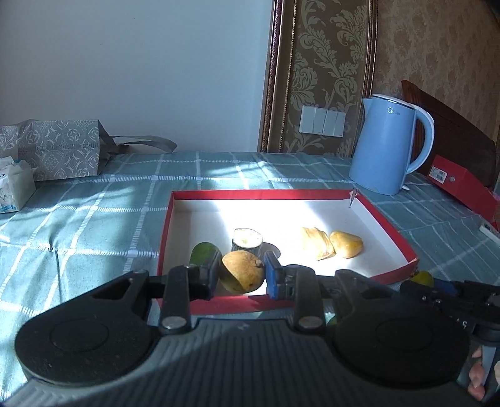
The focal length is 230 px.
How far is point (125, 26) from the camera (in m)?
0.49
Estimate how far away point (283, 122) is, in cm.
68.3
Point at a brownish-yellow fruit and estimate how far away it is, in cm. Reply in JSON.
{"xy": [242, 273], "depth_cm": 12.6}
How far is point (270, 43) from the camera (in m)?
0.55
